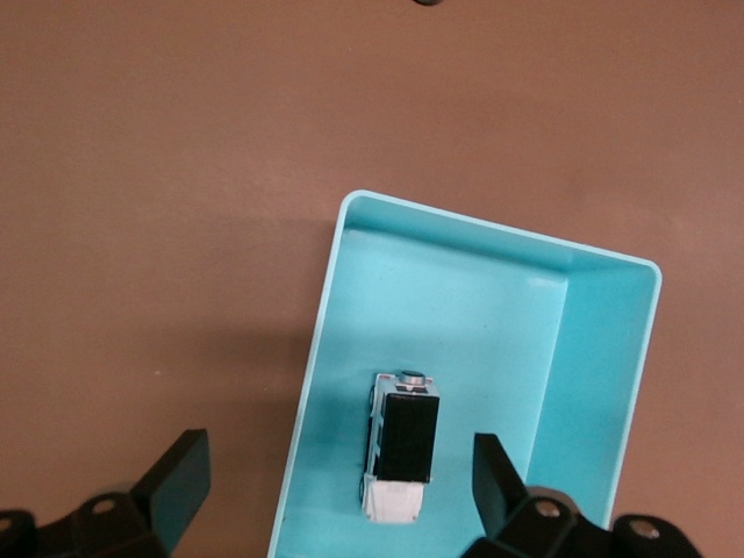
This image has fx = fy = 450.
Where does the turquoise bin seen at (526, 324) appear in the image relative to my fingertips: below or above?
above
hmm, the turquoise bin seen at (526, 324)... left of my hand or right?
right
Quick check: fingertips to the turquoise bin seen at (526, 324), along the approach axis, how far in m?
0.244 m
